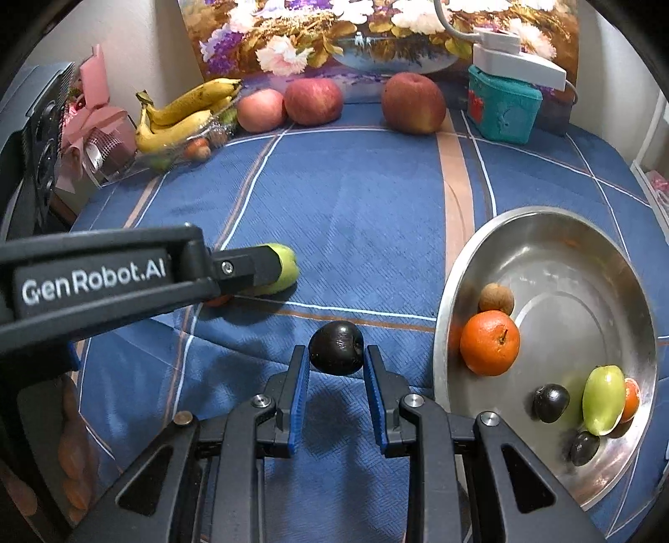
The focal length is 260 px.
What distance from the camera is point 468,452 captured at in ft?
0.205

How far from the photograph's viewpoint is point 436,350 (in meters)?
0.124

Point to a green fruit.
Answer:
(602, 398)

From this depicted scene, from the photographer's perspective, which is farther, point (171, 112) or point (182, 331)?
point (171, 112)

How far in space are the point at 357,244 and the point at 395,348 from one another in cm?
8.3

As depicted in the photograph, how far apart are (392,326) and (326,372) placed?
0.204ft

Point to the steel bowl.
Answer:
(593, 247)

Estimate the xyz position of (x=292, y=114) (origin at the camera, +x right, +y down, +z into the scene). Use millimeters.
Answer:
(-53, -225, 276)

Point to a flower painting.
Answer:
[376, 33]

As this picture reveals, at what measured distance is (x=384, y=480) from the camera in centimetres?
12.4

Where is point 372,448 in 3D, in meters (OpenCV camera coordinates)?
(0.024, 0.100, 0.135)

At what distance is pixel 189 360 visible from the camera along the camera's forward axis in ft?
0.594

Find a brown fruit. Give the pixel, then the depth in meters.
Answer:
(496, 298), 0.140 meters

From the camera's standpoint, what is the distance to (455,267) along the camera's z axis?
142 millimetres

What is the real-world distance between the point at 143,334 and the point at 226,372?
4.51 inches

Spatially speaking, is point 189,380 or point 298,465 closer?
point 298,465

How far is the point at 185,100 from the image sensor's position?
25.3 cm

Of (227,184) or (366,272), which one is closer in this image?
(366,272)

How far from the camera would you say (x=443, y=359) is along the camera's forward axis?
0.398 ft

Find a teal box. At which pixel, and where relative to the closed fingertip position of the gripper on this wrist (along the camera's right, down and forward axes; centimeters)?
(504,109), offset (19.0, -23.5, 5.6)

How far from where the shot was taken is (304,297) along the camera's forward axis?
186 millimetres

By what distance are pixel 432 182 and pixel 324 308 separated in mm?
146

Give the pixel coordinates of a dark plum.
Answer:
(336, 347)
